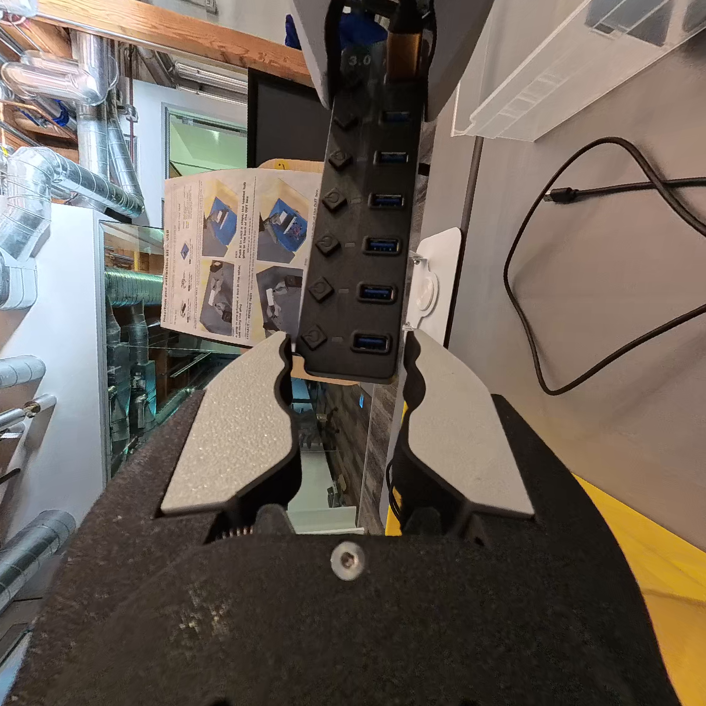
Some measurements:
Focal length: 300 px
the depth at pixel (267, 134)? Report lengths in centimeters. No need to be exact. 85 centimeters.
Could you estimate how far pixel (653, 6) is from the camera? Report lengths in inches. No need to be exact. 8 inches.
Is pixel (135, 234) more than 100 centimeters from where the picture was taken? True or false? True.
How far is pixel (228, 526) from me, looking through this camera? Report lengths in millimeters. 62 millimeters.
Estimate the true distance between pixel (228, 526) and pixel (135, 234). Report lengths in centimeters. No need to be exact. 364 centimeters.
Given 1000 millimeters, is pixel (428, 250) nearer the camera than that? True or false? True.
